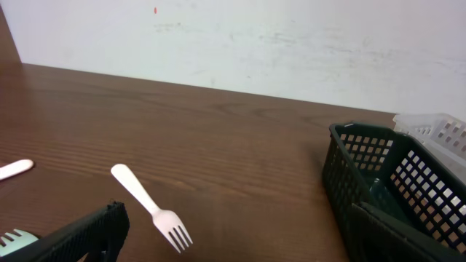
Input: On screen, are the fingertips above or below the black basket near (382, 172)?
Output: Below.
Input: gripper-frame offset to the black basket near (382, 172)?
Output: Right: 9.1 inches / down: 5.8 inches / forward: 9.1 inches.
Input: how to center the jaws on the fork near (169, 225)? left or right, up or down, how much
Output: Left: 2.9 inches / down: 5.4 inches.
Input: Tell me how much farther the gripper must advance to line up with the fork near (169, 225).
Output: Approx. 4.7 inches.
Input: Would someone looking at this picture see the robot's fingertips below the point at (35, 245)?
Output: No.
